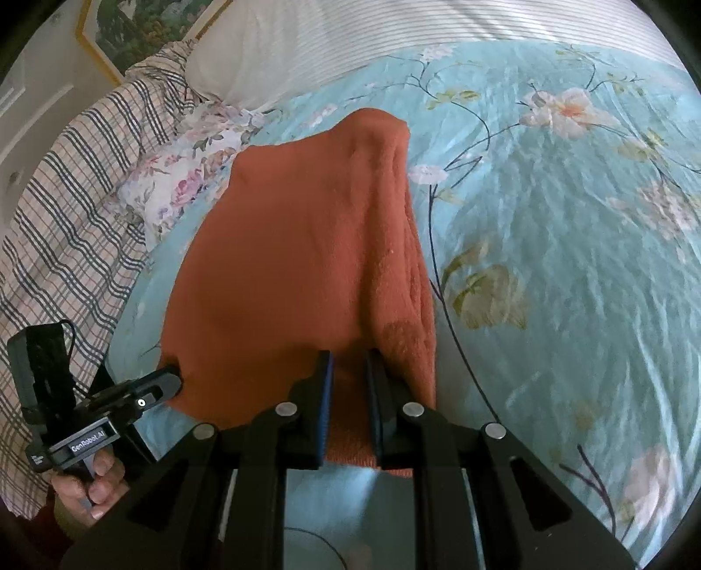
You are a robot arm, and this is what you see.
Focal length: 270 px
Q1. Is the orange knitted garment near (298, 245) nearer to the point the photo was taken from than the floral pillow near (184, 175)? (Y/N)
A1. Y.

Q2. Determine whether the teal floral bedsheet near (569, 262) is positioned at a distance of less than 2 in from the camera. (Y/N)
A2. N.

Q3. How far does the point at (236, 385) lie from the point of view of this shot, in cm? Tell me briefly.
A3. The camera is separated from the point at (236, 385) by 13.9 cm.

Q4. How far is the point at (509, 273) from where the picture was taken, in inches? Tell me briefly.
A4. The point at (509, 273) appears at a camera distance of 4.5 in.

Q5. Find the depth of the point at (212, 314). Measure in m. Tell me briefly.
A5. Along the camera's viewing axis, the point at (212, 314) is 0.168 m out.

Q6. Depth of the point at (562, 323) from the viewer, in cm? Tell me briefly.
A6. The point at (562, 323) has a depth from the camera of 8.4 cm.

